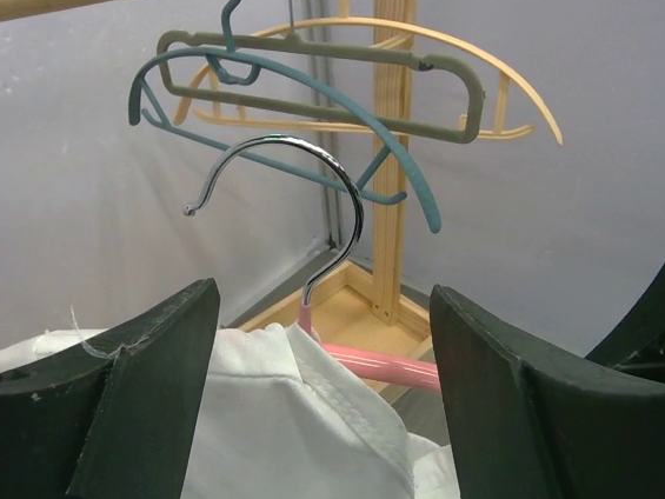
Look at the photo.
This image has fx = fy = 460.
Checking: how far is the surface at (x=565, y=407) from my camera right now? Round it. Answer in a sentence.

The image puts the surface at (x=565, y=407) at a depth of 7 centimeters.

Need to know if the surface at (x=510, y=279) is further from the camera than the surface at (x=591, y=220). True or false?

True.

Checking: how far is the surface at (x=429, y=337) from my camera right now? Round it. Answer in a sentence.

From the viewpoint of this photo, the surface at (x=429, y=337) is 69 centimeters away.

Looking at this photo, what's the depth of the surface at (x=30, y=130)? Round it. Tell me briefly.

The surface at (x=30, y=130) sits 49 centimeters from the camera.

distance camera the surface at (x=250, y=387)
Round it. Answer in a sentence.

The surface at (x=250, y=387) appears at a camera distance of 15 centimeters.

